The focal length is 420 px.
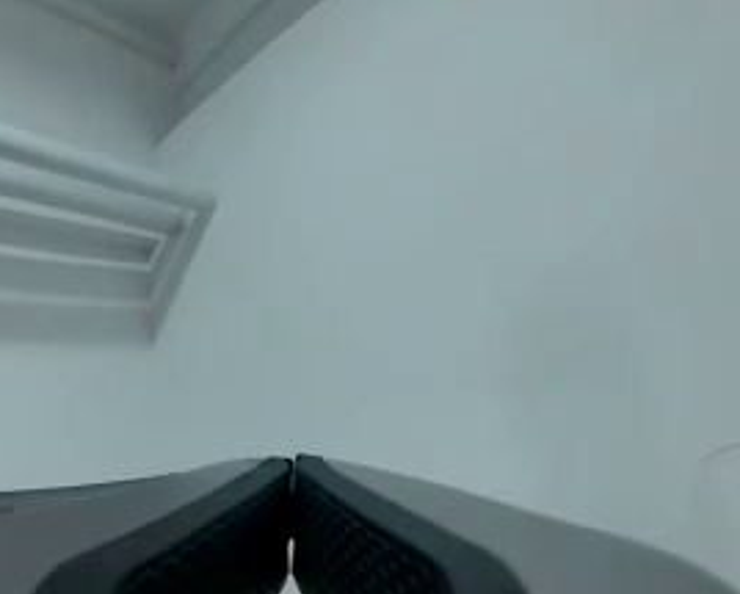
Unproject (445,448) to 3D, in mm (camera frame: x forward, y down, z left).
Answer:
(931, 342, -175)

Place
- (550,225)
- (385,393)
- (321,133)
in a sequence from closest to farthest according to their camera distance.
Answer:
(550,225), (385,393), (321,133)

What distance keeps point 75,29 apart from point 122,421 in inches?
73.99

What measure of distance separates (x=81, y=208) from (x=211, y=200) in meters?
0.460

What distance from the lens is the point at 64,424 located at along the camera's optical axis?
1.171 m

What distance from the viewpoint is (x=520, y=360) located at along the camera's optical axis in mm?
861

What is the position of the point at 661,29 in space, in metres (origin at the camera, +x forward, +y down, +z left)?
(0.707, -0.541, -0.637)

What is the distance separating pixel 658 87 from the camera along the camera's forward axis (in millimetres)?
721

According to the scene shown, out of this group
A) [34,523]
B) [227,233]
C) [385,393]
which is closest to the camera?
[34,523]

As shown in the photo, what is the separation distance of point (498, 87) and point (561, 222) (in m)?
0.354

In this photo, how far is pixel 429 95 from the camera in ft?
3.276

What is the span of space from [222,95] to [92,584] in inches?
68.61

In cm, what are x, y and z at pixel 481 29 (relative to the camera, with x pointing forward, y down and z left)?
(92.3, -65.9, -29.8)

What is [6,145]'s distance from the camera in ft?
2.686

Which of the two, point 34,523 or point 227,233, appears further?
point 227,233

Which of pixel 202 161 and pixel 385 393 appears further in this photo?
pixel 202 161

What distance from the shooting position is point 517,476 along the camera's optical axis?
2.767 ft

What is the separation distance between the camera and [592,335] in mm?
791

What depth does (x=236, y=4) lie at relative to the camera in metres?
1.655

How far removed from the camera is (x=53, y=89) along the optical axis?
4.419ft

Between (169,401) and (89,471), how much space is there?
40.1 centimetres

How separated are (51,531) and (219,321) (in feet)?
4.516

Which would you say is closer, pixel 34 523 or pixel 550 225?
pixel 34 523
